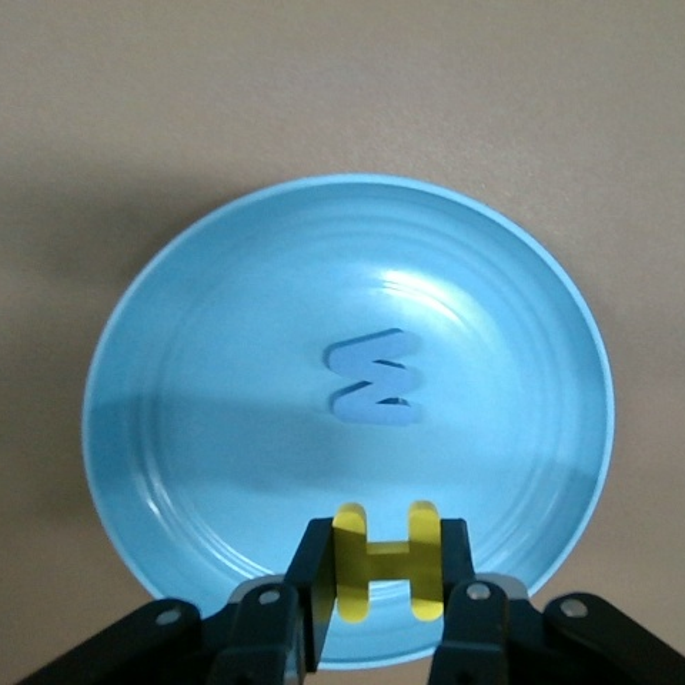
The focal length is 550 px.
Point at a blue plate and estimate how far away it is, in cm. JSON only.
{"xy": [236, 421], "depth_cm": 21.8}
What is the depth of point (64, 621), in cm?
23.2
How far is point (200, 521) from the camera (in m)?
0.22
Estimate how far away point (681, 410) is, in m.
0.25
